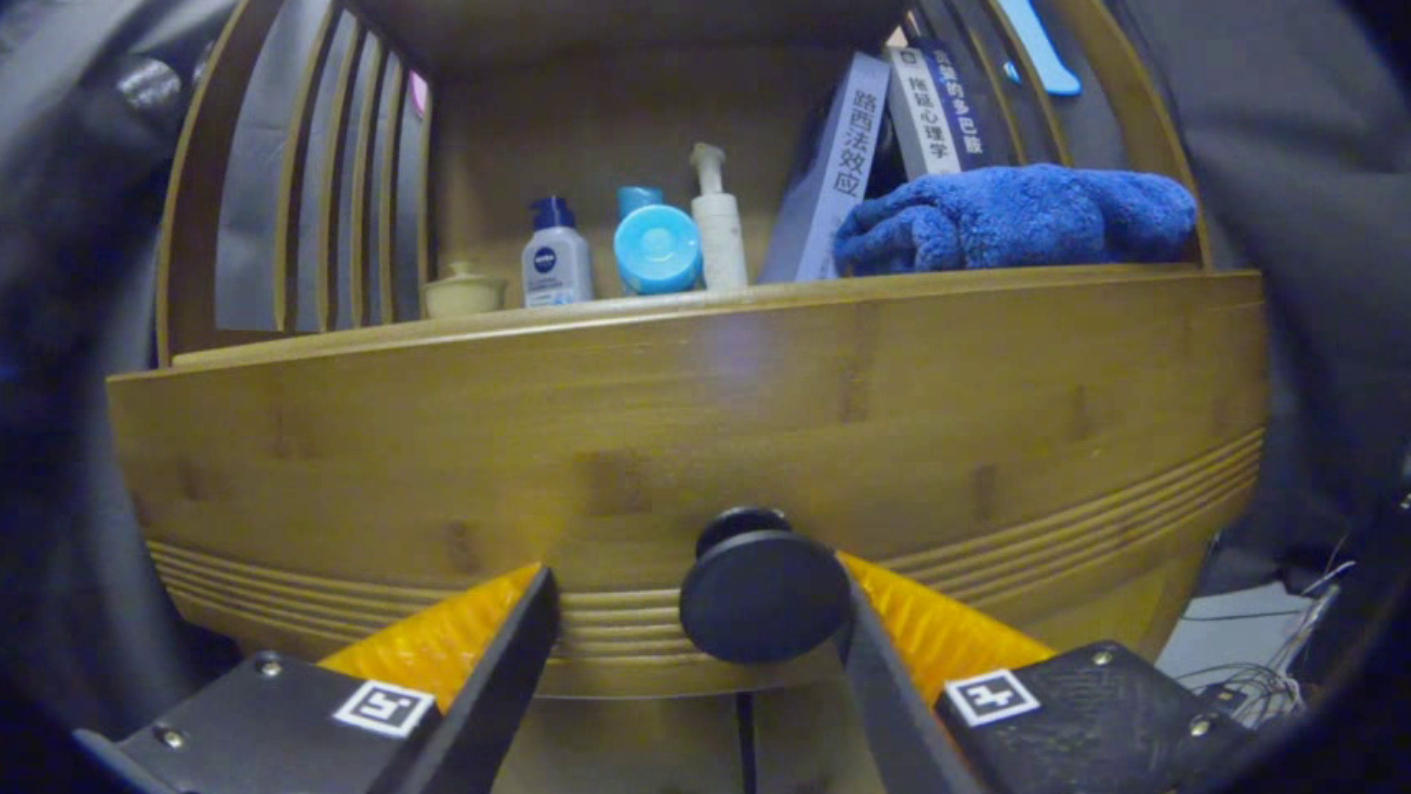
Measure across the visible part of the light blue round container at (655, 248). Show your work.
Actual size: about 3.1 cm
Edges: (615, 253), (702, 246)
Size in the image = sqrt((702 - 615)^2 + (253 - 246)^2) = 87 px
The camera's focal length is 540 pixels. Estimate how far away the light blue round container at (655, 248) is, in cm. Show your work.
Depth = focal length * actual size / size in the image = 540 * 3.1 / 87 = 19.2 cm
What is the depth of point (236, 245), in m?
0.46
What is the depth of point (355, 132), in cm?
36.1
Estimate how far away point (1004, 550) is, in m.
0.17
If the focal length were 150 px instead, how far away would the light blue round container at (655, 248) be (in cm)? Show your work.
Depth = focal length * actual size / size in the image = 150 * 3.1 / 87 = 5.3 cm
